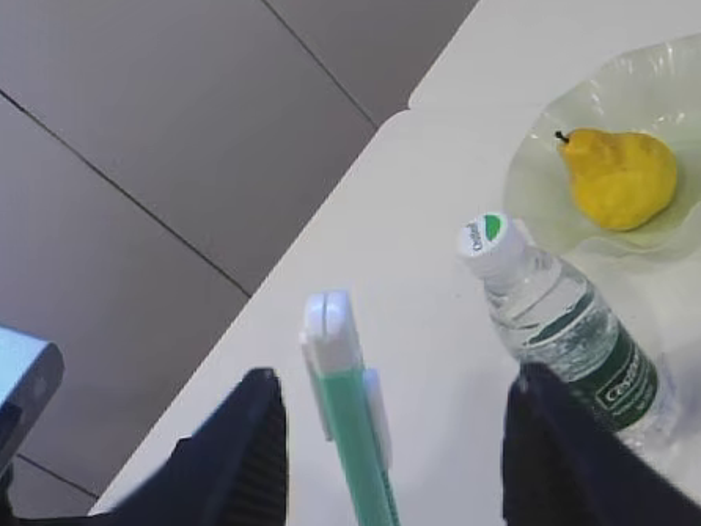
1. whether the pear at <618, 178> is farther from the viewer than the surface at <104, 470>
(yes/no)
no
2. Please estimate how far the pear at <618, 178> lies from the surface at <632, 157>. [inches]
0.7 in
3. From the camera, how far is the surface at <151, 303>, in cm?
130.0 cm
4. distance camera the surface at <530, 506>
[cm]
10.2 cm
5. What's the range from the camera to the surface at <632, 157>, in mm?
533 mm
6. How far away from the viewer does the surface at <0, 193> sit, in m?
1.149 m
